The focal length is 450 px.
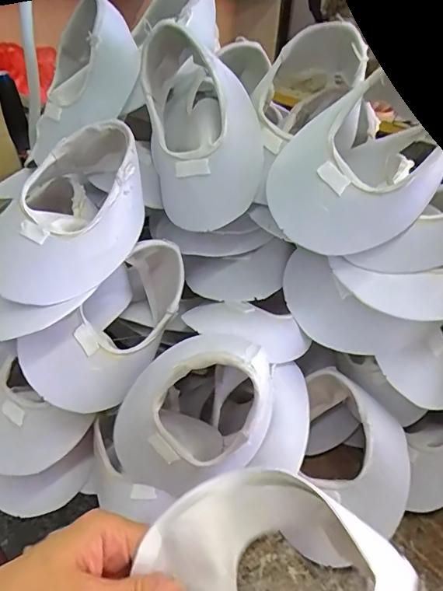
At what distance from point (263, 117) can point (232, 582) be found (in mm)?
335

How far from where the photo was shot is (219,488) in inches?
10.69

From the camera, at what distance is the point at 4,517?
1.322 feet

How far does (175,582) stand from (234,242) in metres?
0.27

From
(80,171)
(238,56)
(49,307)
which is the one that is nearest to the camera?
(49,307)

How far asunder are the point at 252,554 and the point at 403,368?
0.20 m

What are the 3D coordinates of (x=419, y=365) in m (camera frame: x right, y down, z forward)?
(0.163, 0.057, 0.375)

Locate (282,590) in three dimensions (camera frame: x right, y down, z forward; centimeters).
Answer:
(4.7, 22.8, 35.2)

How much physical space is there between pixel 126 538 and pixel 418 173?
0.30 meters

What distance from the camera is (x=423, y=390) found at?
37.8cm

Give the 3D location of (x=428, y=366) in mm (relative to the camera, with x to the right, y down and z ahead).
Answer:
(171, 59, 375)

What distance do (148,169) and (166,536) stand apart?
0.30 metres

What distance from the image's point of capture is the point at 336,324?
38.8 centimetres

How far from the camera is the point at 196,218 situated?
0.37 metres

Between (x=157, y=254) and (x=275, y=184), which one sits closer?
(x=275, y=184)

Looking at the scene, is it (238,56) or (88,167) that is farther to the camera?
(238,56)

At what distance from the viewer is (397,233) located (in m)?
0.33

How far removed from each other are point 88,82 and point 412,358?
382 mm

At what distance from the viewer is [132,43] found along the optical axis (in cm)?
43.6

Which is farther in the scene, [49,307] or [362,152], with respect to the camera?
[362,152]

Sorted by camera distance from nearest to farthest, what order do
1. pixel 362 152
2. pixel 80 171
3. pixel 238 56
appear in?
pixel 362 152 → pixel 80 171 → pixel 238 56

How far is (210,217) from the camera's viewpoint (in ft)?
1.21

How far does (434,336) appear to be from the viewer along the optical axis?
0.38 metres
